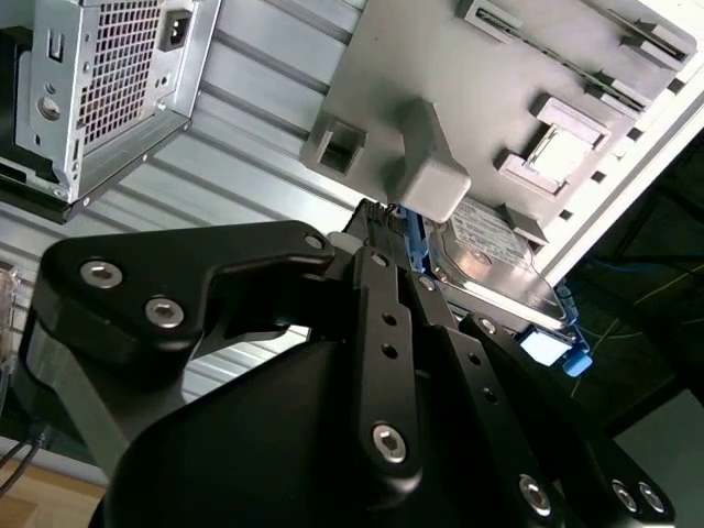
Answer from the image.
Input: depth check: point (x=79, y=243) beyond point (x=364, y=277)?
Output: No
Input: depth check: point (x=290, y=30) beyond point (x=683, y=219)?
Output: No
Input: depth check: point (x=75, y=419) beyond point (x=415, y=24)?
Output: No
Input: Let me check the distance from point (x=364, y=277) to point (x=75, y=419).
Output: 0.066 metres
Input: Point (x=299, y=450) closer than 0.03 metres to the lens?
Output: No
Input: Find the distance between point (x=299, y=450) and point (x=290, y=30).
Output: 0.315 metres
